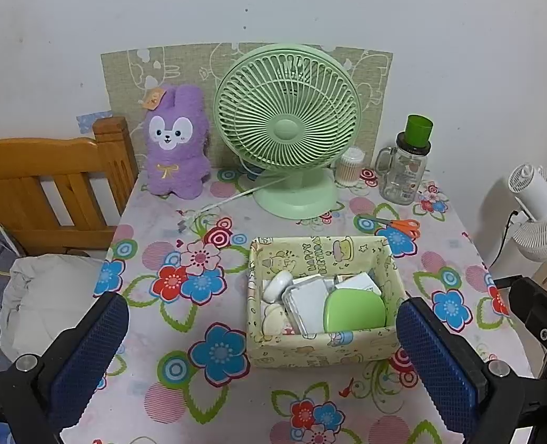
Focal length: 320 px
the surface at (183, 150) depth from viewpoint:
0.594 metres
the green desk fan at (288, 129) distance from lens:
0.443 metres
the yellow patterned box at (322, 347) distance from viewpoint:
0.351 metres
camera-nearest of the green case at (354, 311) and the surface at (493, 124):
the green case at (354, 311)
the surface at (14, 36) camera range:
0.442 metres
the surface at (361, 315) distance from lens:
0.405 metres
the surface at (205, 343) distance from lens:
0.432 metres
